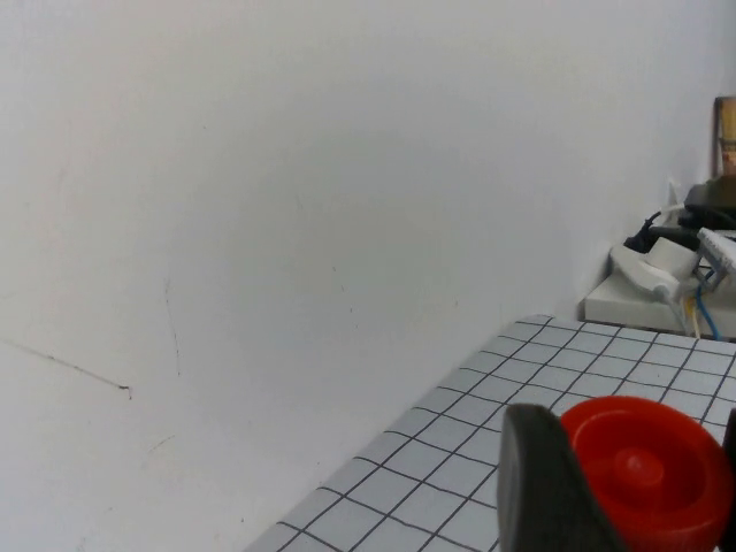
The actual distance between the red-capped test tube @ column 646, row 468 and the spot at pixel column 155, row 36 is close to 370 millimetres.
The spot at pixel column 81, row 115 appears at a camera distance of 364 millimetres.
Looking at the red-capped test tube @ column 646, row 468 and the spot at pixel column 231, row 508, the one further back is the spot at pixel column 231, row 508.
